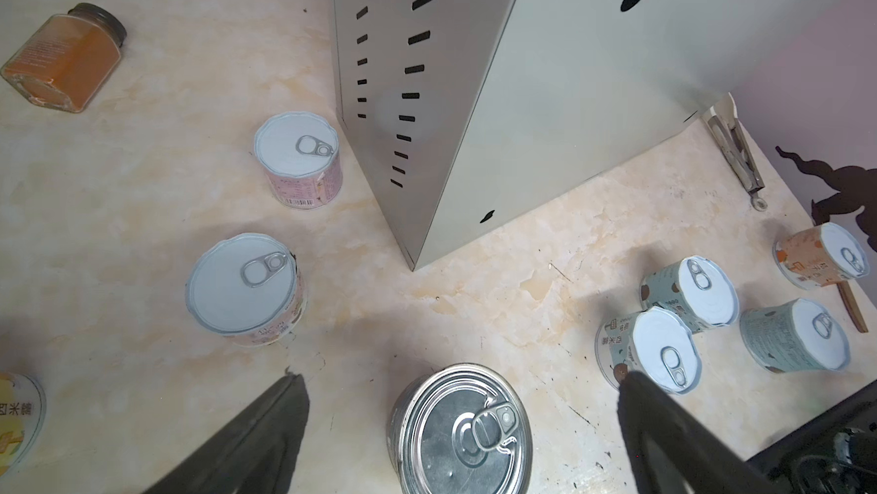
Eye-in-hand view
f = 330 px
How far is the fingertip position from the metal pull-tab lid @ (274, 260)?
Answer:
0.231 m.
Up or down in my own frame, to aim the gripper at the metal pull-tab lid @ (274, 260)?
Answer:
Down.
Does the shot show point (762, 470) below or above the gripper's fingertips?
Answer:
Below.
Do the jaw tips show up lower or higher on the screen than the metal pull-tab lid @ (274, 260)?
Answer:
Lower.
